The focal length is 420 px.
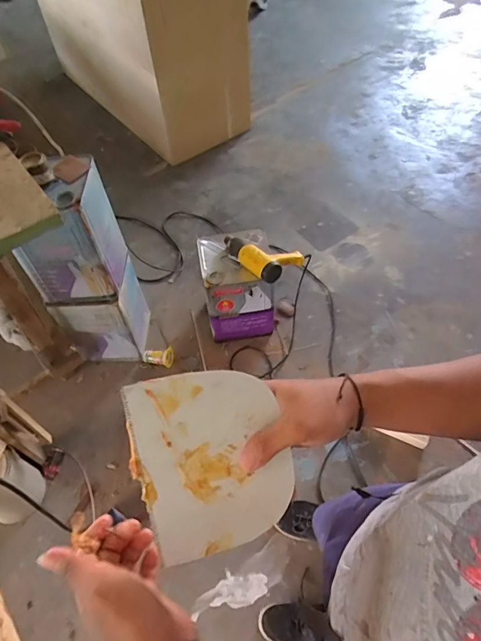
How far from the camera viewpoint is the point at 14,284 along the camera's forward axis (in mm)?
1169

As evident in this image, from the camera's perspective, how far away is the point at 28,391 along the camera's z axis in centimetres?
144.7

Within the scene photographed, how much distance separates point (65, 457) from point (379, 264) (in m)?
1.451

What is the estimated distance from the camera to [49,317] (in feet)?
4.664

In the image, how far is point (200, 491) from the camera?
34.1cm

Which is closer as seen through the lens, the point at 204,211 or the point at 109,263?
the point at 109,263

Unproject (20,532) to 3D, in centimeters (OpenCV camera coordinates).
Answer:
(-65.7, 63.1, 126.6)

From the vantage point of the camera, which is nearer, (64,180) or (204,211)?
(64,180)

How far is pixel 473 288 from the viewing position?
5.752ft

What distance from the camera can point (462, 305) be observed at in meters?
1.707

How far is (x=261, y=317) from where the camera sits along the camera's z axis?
151.4 cm

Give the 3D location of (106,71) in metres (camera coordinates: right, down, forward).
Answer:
(-0.768, -1.432, 2.437)

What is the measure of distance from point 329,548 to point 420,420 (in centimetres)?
35.4

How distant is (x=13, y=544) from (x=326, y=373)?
1.166m

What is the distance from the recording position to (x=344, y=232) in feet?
6.632

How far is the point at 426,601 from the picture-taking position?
0.278 meters

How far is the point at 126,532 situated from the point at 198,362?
4.125ft

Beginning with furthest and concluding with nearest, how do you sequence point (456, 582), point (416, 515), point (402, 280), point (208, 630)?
1. point (402, 280)
2. point (208, 630)
3. point (416, 515)
4. point (456, 582)

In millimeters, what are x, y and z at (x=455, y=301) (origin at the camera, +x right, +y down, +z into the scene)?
(874, -77, 1725)

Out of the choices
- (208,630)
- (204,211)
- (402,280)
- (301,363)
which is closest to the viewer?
(208,630)

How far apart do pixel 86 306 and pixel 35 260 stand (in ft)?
0.697

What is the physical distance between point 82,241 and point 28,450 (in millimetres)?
659

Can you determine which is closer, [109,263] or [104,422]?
[109,263]
